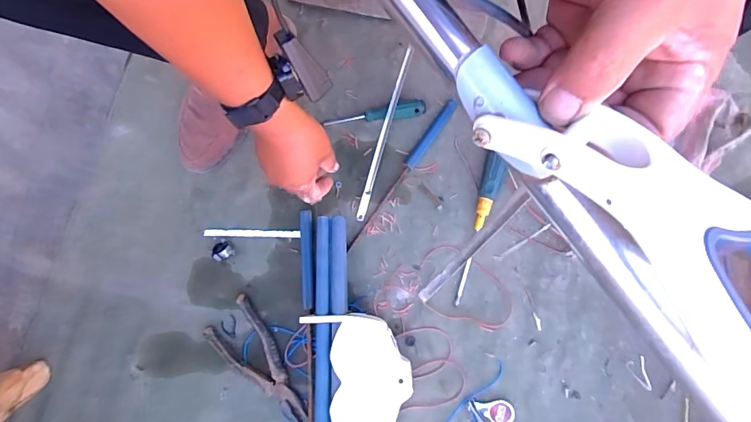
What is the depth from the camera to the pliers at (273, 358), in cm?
52.9
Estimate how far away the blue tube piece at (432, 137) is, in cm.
59.7
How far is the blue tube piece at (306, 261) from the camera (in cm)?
55.6
